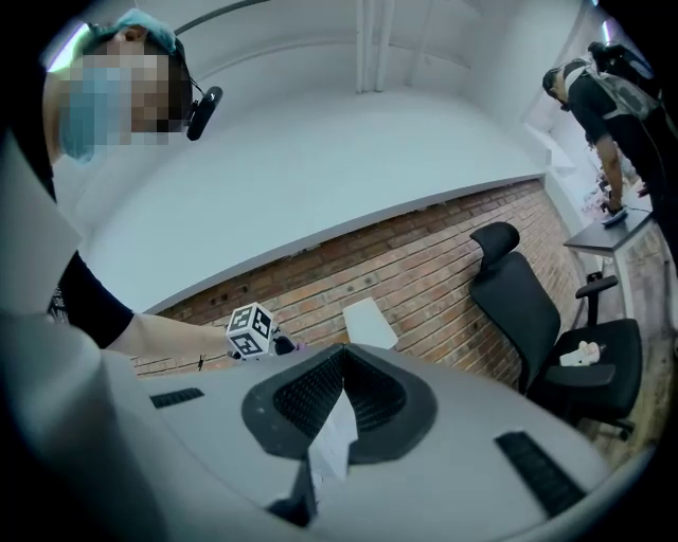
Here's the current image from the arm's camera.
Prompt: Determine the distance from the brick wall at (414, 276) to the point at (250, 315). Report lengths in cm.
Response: 65.0 centimeters

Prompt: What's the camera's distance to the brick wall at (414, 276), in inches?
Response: 27.0 inches

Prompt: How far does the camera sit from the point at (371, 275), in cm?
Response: 68.9 centimeters

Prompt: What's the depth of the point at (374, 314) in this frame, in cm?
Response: 50.2 centimeters

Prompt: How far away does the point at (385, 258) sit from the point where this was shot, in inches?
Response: 28.1 inches

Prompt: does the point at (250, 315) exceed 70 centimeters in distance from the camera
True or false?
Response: false

